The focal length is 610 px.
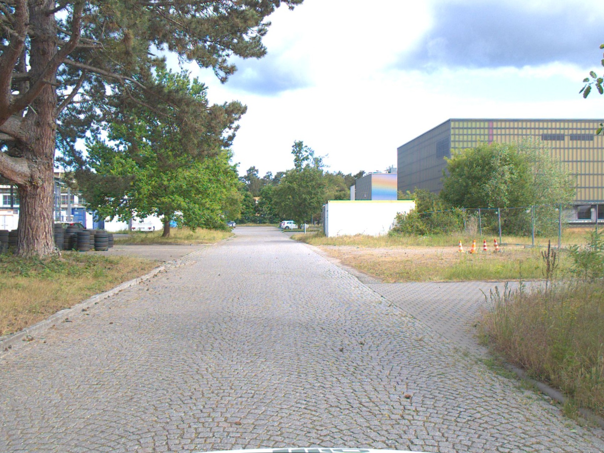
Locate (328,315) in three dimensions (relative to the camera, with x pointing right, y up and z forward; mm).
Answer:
(424, -1383, 9924)

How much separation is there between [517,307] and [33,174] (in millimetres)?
13366

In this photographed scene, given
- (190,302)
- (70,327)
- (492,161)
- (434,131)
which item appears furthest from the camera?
(434,131)

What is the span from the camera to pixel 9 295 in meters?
10.4

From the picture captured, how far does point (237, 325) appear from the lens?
9.05 metres

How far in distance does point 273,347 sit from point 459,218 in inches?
1452

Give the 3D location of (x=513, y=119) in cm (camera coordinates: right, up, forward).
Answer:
(1983, 955, 5765)

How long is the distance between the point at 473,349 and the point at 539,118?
55.2 metres

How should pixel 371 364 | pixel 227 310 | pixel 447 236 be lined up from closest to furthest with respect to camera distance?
pixel 371 364, pixel 227 310, pixel 447 236

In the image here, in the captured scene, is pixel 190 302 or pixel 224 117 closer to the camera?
pixel 190 302

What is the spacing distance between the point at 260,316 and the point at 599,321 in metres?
4.93

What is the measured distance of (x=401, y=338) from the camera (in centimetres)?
801

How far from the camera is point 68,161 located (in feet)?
80.0

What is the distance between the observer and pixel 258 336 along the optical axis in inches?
321

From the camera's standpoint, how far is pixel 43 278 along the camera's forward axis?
1312 cm

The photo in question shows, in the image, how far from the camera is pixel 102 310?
11176mm

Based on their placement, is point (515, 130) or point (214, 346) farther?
point (515, 130)

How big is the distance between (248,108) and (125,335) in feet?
49.9

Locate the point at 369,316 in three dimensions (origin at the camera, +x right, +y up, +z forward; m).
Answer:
(1.09, -1.38, 9.87)

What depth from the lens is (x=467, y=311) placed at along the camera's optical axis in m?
10.6

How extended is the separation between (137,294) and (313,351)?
6947mm

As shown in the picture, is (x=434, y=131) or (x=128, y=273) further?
(x=434, y=131)

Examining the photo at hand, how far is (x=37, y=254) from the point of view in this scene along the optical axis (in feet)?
55.1
